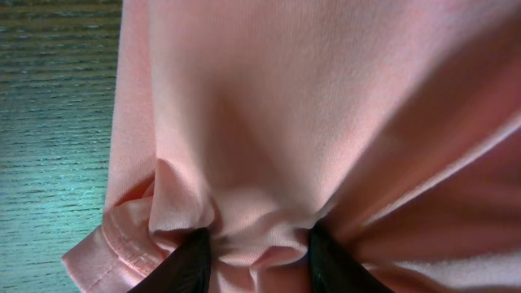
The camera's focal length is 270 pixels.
What distance lies between the pink fabric at (326, 122) and the tips of the gripper?
50mm

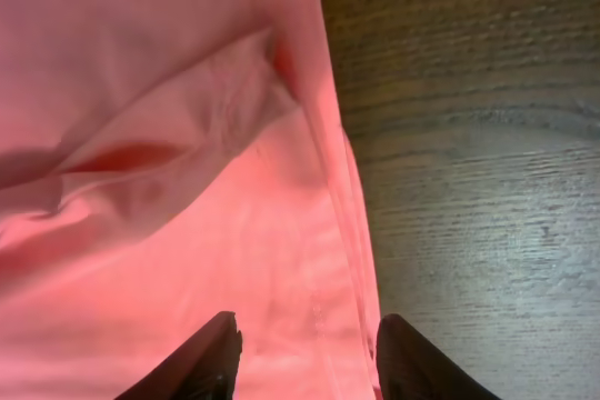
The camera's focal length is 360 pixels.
What distance lies between the hem at (339, 256) and the tips of the gripper?
52mm

